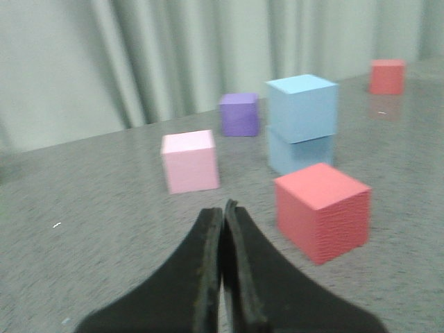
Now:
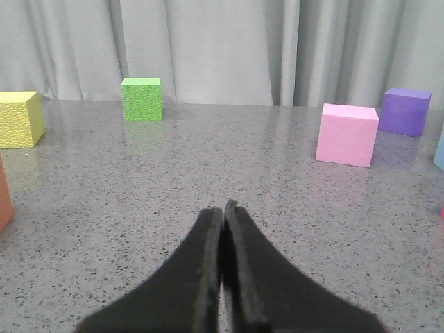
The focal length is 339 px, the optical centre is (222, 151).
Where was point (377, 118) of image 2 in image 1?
[211, 146]
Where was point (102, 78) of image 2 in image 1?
out of view
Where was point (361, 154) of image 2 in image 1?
[208, 178]
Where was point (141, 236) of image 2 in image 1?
out of view
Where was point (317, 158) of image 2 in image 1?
[171, 192]
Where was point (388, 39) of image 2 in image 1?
[214, 43]
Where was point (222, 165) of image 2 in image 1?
[76, 234]
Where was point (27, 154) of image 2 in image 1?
out of view
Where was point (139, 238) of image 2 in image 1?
out of view
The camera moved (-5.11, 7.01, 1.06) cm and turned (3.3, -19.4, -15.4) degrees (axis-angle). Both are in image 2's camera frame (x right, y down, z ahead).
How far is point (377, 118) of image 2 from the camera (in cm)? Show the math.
Same point in image 1: (211, 146)
Lens distortion: small
Without the rotation = (211, 146) rotated by (-3.3, 19.4, 15.4) degrees = (327, 179)
Parallax in y = 179 - 118 = 61 px
Pixels from centre = 179 - 151 = 28 px
Depth = (focal length · move down - pixels from centre · move ahead) / parallax = (339 · 7.01 - 28 · 1.06) / 61 = (2376.39 - 29.68) / 61 = 2346.71 / 61 = 38.5 cm
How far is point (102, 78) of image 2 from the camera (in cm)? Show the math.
Same point in image 1: out of view, so can't triangulate
Estimated depth ≈ 67.0 cm
